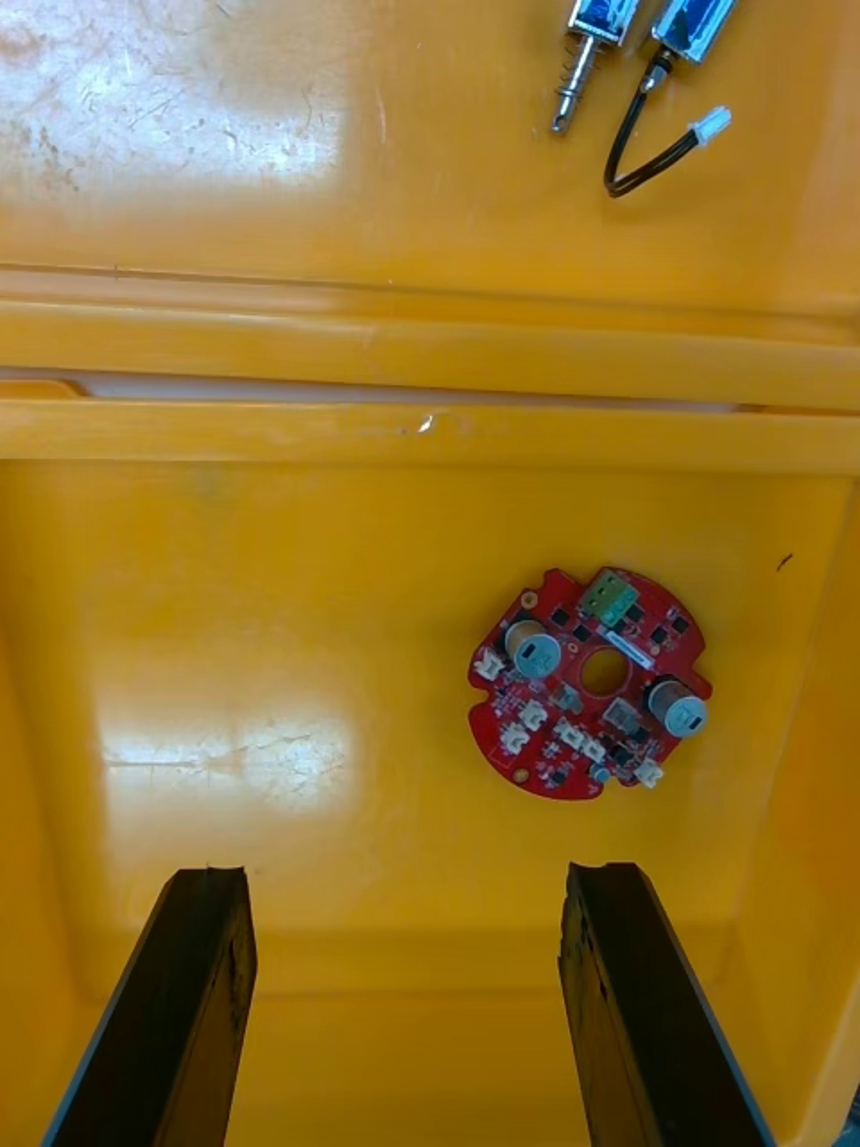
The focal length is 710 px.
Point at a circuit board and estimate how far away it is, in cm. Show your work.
Position in the image: (541, 714)
Endpoints: (470, 682), (706, 682)
Apparent size = 706 - 470 = 236 px
Real size ≈ 9.1 cm
Depth = focal length × real size / apparent size = 710 × 9.1 / 236 = 27.4 cm
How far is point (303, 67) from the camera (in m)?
0.19
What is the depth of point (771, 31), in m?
0.19
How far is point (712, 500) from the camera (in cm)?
24.2
